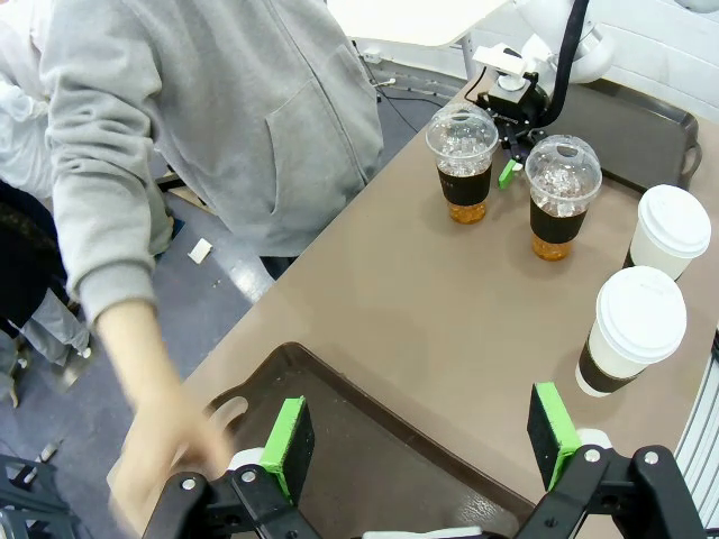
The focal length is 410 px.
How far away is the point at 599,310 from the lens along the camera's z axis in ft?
1.01

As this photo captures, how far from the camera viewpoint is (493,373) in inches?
18.05

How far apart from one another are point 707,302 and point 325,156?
0.61 meters

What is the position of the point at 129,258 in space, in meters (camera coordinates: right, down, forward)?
(-0.217, -0.016, 0.344)

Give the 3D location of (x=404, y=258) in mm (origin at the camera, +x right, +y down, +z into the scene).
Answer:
(65, -24, 579)

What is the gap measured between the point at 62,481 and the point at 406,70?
3.27 meters

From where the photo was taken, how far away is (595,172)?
0.38 m

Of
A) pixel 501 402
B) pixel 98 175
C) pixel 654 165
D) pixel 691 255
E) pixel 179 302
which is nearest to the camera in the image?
pixel 691 255

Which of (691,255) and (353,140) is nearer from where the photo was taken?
(691,255)

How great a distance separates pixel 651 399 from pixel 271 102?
2.026ft

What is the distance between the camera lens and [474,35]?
2.04 metres

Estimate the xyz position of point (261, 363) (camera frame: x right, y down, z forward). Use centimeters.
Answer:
(-13.5, 12.1, 54.5)

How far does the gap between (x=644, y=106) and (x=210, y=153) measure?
80.8 centimetres

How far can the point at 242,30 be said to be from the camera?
0.44 m

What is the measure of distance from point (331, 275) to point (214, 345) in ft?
4.13

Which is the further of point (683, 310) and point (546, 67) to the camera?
point (546, 67)

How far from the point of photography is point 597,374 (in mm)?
359

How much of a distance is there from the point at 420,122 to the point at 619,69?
3.836 feet

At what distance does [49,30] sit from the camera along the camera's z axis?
1.021 ft

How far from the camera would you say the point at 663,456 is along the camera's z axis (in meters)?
0.07

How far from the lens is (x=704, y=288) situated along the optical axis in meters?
0.42

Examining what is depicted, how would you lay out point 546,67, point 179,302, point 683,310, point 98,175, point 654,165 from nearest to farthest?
1. point 683,310
2. point 98,175
3. point 546,67
4. point 654,165
5. point 179,302

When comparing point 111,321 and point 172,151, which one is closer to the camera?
point 111,321
